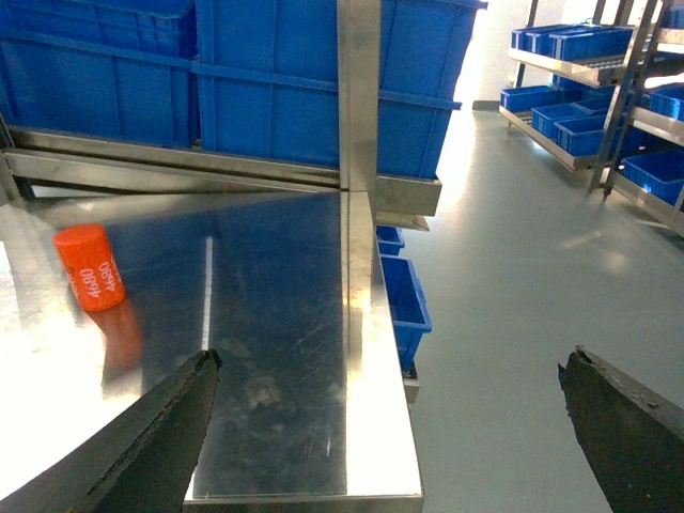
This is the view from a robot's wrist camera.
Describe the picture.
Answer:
A small orange-red object stands on a shiny table with a dark surface, with blue bins and metal shelving around a smooth grey floor, and dark gripper fingers at the bottom edges.
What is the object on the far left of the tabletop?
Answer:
It is a small, upright orange-red object with pale markings, possibly a can or box.
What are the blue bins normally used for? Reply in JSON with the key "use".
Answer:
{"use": "storing and carrying items"}
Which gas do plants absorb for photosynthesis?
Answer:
Carbon dioxide
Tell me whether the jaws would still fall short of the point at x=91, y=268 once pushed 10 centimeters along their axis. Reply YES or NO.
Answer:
YES
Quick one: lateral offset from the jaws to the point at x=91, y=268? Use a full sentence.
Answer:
The lateral shift required before the jaws line up with the point at x=91, y=268 is 27.7 centimeters left.
